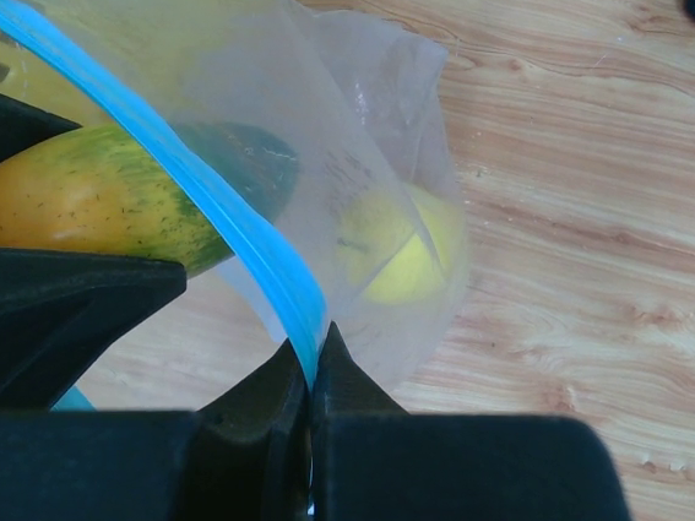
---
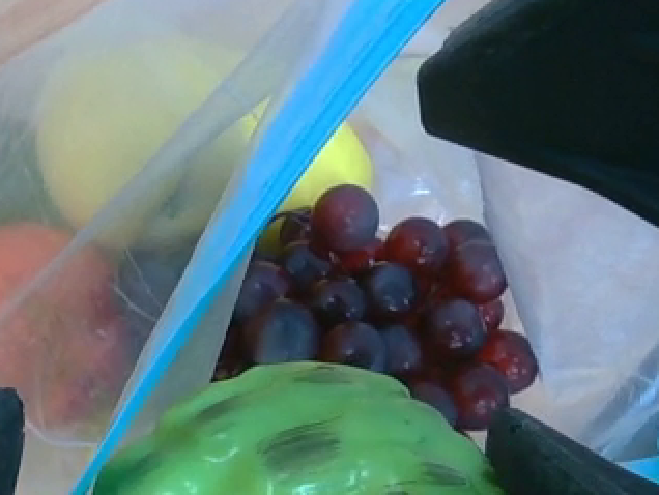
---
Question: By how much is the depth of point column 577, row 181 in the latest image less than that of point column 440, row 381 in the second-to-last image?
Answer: 10.6 inches.

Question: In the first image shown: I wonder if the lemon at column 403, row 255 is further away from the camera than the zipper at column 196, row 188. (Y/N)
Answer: Y.

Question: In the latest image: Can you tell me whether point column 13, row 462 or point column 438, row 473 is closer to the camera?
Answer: Point column 438, row 473.

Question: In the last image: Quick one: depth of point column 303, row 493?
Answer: 4.0 inches.

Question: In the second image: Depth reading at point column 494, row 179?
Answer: 15.6 inches.

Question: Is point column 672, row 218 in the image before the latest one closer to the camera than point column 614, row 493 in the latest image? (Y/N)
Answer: N.

